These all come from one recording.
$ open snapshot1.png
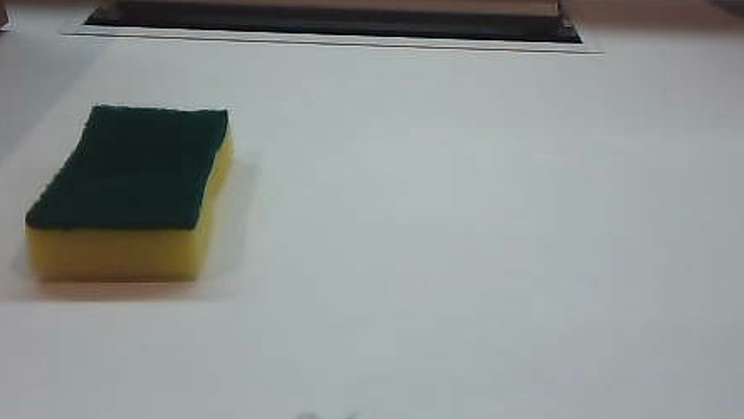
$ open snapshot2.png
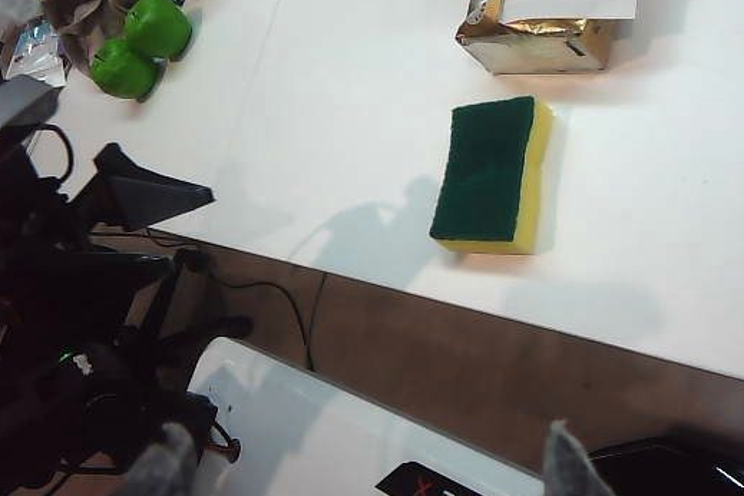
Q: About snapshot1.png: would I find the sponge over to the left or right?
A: left
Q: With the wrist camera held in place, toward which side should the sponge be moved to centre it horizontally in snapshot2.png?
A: left
